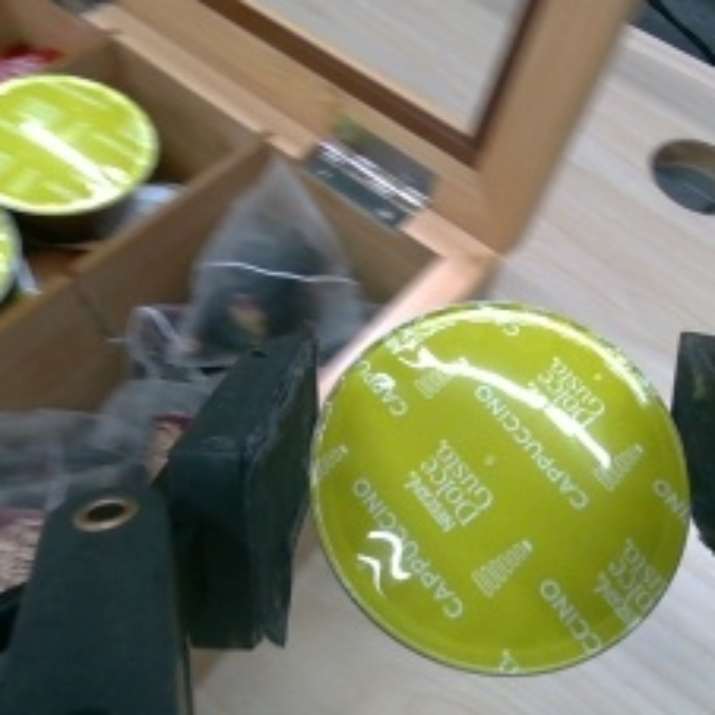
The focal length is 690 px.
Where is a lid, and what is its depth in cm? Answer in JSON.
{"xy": [49, 137], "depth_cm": 19.6}
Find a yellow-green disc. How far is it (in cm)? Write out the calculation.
Location: (498, 472)
Edge pixels: (311, 488), (684, 488)
Apparent size = 684 - 311 = 373 px
True size: about 4.6 cm
Distance = focal length * true size / apparent size = 690 * 4.6 / 373 = 8.5 cm
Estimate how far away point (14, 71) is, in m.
0.239
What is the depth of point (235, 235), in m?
0.184
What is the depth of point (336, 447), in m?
0.088
